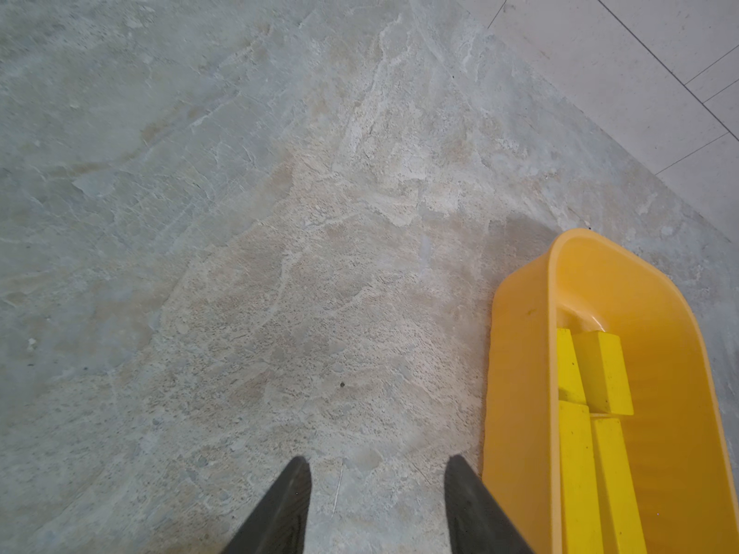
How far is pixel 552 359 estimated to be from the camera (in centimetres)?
16.4

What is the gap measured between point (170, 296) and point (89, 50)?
144mm

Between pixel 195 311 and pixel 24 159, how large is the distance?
0.341 ft

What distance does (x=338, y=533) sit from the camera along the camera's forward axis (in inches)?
6.09

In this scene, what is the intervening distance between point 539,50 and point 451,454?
17.12 inches

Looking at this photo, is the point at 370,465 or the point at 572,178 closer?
the point at 370,465

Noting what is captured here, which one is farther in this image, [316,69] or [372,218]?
[316,69]

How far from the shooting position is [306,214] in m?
0.205

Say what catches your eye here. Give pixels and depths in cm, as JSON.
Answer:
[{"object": "tub", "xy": [519, 384], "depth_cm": 18.0}]

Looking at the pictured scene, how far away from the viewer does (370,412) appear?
18.0 centimetres

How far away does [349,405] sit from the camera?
177mm

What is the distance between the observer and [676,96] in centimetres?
37.6

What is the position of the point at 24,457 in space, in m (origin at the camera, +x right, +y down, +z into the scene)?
(-0.137, 0.067, 0.125)

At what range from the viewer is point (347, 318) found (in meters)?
0.193

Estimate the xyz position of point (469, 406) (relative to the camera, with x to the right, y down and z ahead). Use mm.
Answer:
(69, 83, 205)

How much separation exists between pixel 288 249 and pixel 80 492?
137mm

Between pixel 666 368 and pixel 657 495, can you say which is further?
pixel 666 368

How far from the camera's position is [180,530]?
13.4 cm
